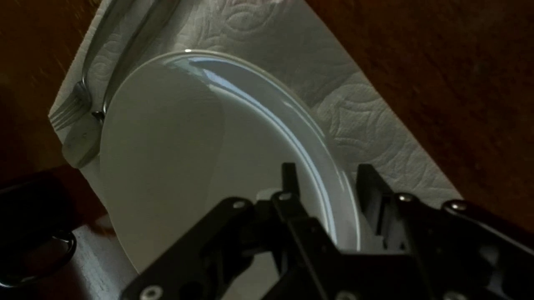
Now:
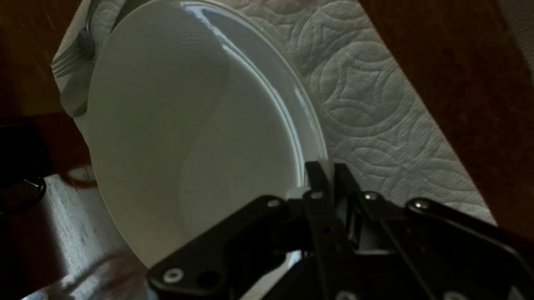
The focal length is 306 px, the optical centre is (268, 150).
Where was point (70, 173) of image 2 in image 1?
[99, 221]
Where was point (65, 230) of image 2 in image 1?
[101, 283]
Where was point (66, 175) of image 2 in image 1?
[95, 224]
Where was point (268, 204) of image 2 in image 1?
on the gripper
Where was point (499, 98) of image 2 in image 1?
out of view
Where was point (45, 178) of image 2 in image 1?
[73, 231]
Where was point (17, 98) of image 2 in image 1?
[33, 153]
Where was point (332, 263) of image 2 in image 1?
on the gripper
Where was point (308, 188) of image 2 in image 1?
on the gripper
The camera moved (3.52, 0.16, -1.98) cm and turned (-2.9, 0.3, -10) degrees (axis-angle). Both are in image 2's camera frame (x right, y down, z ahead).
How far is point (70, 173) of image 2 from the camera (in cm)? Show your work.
Same point in image 1: (99, 221)
Lens distortion: small
With the camera's turn undone = (99, 221) rotated by (2.9, -0.3, 10) degrees = (90, 175)
Shift in x = 90 - 70 = 20 px
Pixels from centre = 90 - 268 = -178 px
Depth = (focal length * move right - pixels from centre * move ahead) / shift = (306 * 3.52 - (-178) * (-1.98)) / 20 = (1077.12 - 352.44) / 20 = 724.68 / 20 = 36.2 cm
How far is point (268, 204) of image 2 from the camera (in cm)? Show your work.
Same point in image 1: it moves with the camera, so can't triangulate
Depth ≈ 11.8 cm
